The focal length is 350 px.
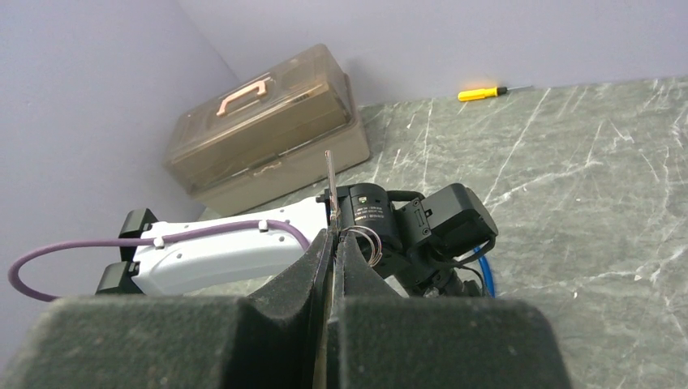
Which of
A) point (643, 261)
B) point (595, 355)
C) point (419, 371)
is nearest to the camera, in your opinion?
point (419, 371)

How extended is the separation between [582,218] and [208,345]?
0.596 metres

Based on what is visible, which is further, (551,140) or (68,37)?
(68,37)

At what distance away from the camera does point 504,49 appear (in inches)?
26.55

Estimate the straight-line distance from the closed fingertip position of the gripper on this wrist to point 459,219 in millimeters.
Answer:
200

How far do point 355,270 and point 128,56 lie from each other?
0.930m

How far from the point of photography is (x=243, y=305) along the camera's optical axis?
3.5 centimetres

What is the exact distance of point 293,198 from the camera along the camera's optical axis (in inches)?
32.03

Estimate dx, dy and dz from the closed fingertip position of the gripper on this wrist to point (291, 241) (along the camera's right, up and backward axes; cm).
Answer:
(-4.7, -2.5, -16.5)

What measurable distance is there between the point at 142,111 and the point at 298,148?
1.353 ft

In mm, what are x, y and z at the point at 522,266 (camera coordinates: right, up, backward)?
(248, -106, -506)

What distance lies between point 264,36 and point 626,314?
0.895 metres

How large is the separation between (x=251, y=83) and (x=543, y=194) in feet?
2.071

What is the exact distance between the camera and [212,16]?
0.890 m

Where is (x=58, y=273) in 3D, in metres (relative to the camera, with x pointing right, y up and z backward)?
(-0.595, -0.164, -0.709)

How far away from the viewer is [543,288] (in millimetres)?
476

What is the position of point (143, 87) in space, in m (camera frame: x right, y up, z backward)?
(-0.492, 0.249, -0.829)

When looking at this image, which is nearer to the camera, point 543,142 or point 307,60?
point 543,142

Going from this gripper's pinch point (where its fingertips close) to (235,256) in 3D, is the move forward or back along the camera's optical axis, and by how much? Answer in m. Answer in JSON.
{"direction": "forward", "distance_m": 0.165}

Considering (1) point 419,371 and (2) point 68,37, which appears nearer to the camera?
(1) point 419,371

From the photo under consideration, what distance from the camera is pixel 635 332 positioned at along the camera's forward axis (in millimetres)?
405

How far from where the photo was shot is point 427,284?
36.7 cm

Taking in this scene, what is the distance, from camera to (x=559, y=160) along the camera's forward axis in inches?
23.07

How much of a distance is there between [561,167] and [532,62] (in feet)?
0.758

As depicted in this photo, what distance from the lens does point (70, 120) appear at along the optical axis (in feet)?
2.343

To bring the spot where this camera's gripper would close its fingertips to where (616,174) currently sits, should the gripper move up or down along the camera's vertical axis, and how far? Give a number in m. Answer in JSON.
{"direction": "up", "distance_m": 0.047}

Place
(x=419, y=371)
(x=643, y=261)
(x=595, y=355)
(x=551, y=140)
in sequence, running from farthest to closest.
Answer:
(x=551, y=140) → (x=643, y=261) → (x=595, y=355) → (x=419, y=371)
